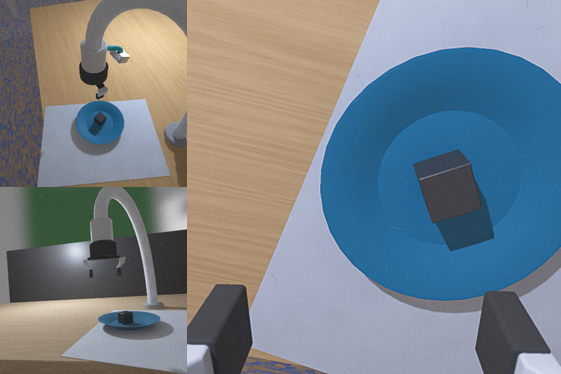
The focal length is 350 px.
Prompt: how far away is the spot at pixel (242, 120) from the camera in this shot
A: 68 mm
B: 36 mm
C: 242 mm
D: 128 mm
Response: C

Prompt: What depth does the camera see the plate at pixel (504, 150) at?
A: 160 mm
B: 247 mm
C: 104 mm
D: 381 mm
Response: B

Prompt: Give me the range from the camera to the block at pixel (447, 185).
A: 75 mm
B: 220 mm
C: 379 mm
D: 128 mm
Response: B

